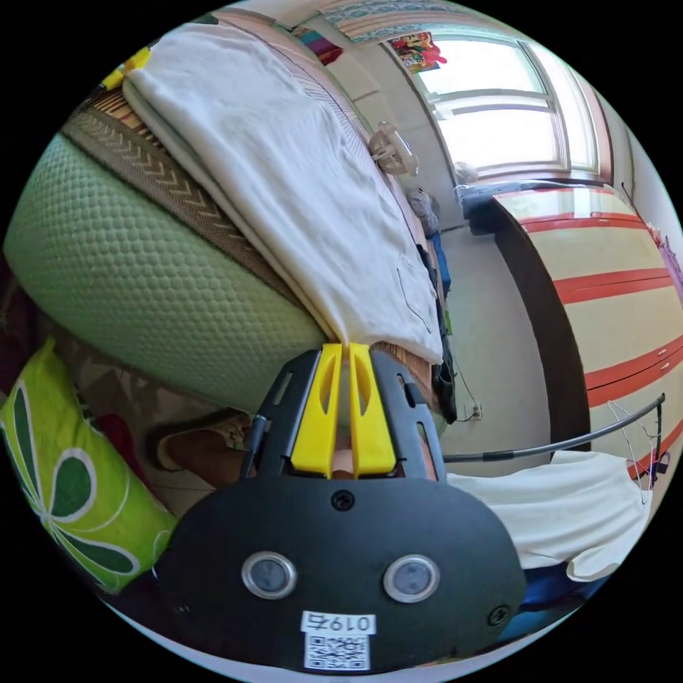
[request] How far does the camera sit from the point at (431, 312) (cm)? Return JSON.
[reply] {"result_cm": 66.8}
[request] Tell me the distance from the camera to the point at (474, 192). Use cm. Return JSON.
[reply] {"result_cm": 154.1}
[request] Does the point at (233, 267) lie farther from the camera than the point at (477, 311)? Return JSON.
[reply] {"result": false}
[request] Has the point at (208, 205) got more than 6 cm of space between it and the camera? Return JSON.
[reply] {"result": true}
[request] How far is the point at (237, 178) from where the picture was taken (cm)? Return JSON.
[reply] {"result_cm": 12.8}
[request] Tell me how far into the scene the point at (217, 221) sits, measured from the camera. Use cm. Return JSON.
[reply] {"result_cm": 13.8}
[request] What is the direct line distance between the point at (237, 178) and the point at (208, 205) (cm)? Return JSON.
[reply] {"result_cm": 3.7}
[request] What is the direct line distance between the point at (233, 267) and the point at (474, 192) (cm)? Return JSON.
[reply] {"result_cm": 261.8}
